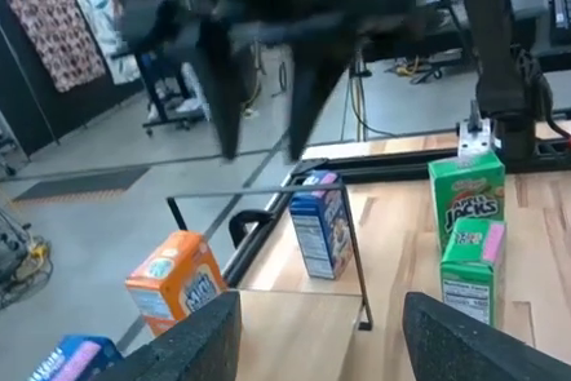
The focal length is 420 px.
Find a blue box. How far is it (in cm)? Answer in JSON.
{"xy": [84, 354], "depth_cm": 28.8}
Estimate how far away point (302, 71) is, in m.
0.24
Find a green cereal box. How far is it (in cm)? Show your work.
Position in the image: (467, 176)
Endpoints: (436, 205), (502, 195)
Span in the image = √((502 − 436)² + (205 − 195)²) = 67 px
True span ≈ 7.0 cm
Depth = focal length × true span / span in the image = 420 × 7.0 / 67 = 43.9 cm
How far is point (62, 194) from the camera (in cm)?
379.0
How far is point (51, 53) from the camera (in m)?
4.89
